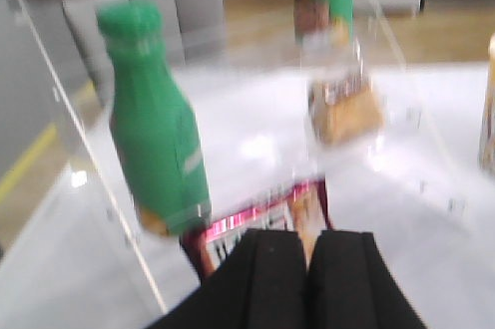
To move the green bottle @ (153, 122) farther from the middle of the picture, which way would it have to go, left or right? Answer: left
Which half of a non-mirrored copy of this photo contains the green bottle @ (153, 122), left or right? Answer: left
